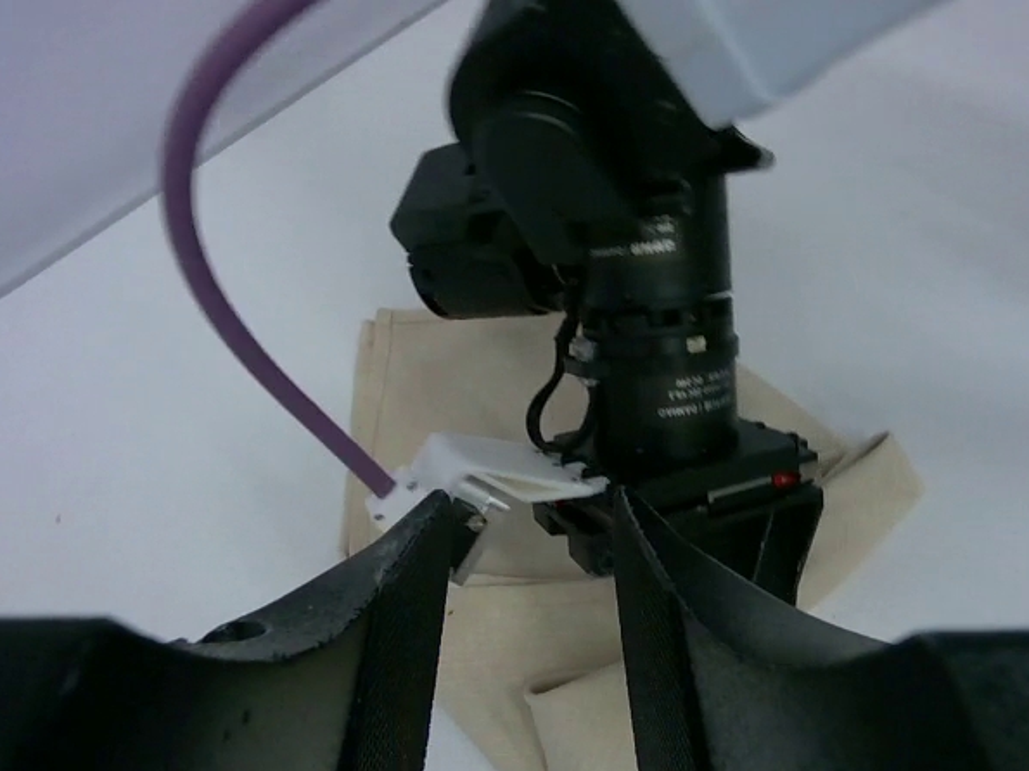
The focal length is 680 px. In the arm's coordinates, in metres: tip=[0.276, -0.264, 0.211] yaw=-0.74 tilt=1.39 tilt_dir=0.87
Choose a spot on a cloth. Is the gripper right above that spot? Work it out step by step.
Cloth: at (530, 661)
Where the gripper would land: (604, 655)
Error right in the image ≈ -0.035 m
Error up in the image ≈ -0.001 m
Image right, in the arm's axes = (cos(yaw), sin(yaw)) = (cos(-0.74), sin(-0.74)) = (0.738, -0.674)
Image up, in the arm's axes = (-sin(yaw), cos(yaw)) = (0.674, 0.738)
Move = error right · image right + error up · image up = -0.035 · (0.738, -0.674) + (-0.001) · (0.674, 0.738) = (-0.027, 0.023) m
Goal = tip + move = (0.276, -0.264) + (-0.027, 0.023) = (0.249, -0.241) m
Length of the move = √((-0.027)² + 0.023²) = 0.035 m
Lined up (within 0.02 m)? 0.035 ≥ 0.02, so no
